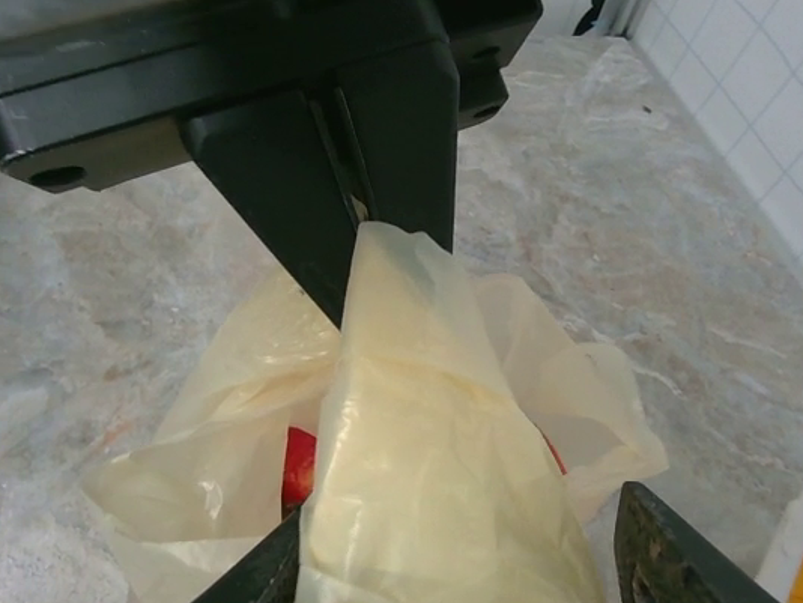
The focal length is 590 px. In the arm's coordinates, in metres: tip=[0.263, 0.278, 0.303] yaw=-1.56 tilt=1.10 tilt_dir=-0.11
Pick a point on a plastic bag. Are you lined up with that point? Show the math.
Plastic bag: pixel (445, 552)
Where the gripper would land if lowered straight down: (483, 516)
Gap right in the image: about -0.007 m
Gap up in the image: about -0.008 m
Image right, in the arm's axes = (cos(yaw), sin(yaw)) = (cos(-1.56), sin(-1.56)) = (0.011, -1.000)
Image up, in the arm's axes = (-sin(yaw), cos(yaw)) = (1.000, 0.011)
Move = gap right * image right + gap up * image up = -0.007 * (0.011, -1.000) + (-0.008) * (1.000, 0.011) = (-0.008, 0.007) m
Target = tip + move = (0.263, 0.278) + (-0.008, 0.007) = (0.255, 0.285) m
Distance to move = sqrt((-0.008)^2 + 0.007^2) = 0.011 m
Lined up (within 0.02 m)? 0.011 < 0.02, so yes
